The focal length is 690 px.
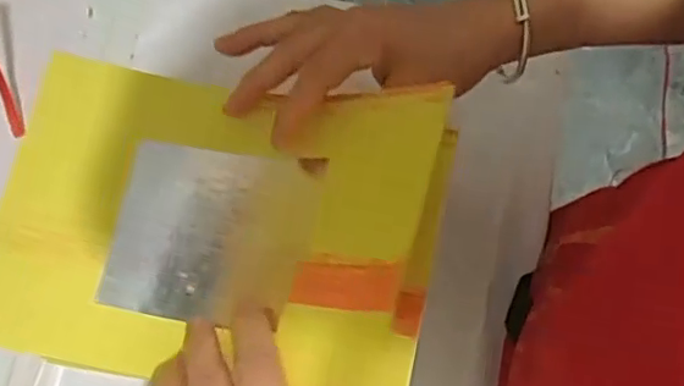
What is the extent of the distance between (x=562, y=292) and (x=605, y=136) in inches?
45.41

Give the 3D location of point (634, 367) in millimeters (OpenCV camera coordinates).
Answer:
(99, 59, 235)

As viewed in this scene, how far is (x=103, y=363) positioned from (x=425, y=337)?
0.19 meters

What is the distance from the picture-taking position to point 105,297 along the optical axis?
0.35m

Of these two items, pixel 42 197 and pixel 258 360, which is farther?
pixel 42 197

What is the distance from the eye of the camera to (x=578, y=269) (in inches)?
13.53

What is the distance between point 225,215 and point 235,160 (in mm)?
29

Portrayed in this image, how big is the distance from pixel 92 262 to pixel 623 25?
0.30 metres

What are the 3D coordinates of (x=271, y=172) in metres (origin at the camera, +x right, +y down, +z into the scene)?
(-0.036, -0.010, 0.353)

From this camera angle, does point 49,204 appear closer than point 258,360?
No

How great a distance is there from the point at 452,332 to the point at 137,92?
0.23 meters

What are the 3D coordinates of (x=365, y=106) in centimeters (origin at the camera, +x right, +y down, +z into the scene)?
(1.2, -4.2, 33.9)

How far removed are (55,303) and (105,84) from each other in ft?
0.38

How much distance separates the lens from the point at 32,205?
0.35m

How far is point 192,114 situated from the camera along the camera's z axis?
1.216 feet

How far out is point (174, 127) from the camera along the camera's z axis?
369 mm

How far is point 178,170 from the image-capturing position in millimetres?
364

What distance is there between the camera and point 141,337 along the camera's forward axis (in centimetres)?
34.2

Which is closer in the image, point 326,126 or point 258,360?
point 258,360

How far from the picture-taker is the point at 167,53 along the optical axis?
458mm

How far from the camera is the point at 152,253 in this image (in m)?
0.35
